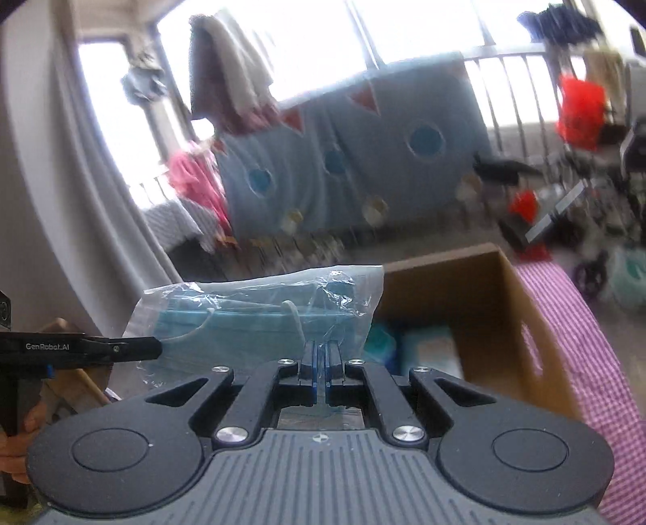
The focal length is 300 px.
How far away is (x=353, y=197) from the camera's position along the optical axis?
1723 millimetres

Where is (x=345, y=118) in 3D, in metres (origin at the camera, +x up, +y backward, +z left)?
(0.869, -1.493, -0.129)

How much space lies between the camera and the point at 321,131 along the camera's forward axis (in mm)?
1571

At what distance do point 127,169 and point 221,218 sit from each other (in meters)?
0.81

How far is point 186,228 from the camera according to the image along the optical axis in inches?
55.08

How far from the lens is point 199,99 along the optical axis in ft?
3.61

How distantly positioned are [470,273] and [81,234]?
1239 mm

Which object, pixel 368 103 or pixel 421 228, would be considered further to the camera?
pixel 421 228

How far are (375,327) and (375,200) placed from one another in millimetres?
1399

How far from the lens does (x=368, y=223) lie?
1.78 metres

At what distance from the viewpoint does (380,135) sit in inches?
58.49

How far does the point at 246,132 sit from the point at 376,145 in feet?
2.29

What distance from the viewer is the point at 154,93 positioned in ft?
4.73

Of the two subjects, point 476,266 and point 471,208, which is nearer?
point 476,266

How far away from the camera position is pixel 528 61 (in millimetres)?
988

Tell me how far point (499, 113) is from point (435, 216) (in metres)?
0.73

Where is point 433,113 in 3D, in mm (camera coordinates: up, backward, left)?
(848, -1327, -581)

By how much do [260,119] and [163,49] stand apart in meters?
1.37

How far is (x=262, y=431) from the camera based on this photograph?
0.198 ft

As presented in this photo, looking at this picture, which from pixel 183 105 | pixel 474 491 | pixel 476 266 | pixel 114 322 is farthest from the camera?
pixel 183 105

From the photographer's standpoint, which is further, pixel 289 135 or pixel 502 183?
pixel 289 135

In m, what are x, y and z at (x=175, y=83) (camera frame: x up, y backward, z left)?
(1.542, -1.832, 1.167)

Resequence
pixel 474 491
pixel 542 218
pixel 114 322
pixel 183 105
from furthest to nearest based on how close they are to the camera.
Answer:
pixel 183 105 > pixel 114 322 > pixel 542 218 > pixel 474 491
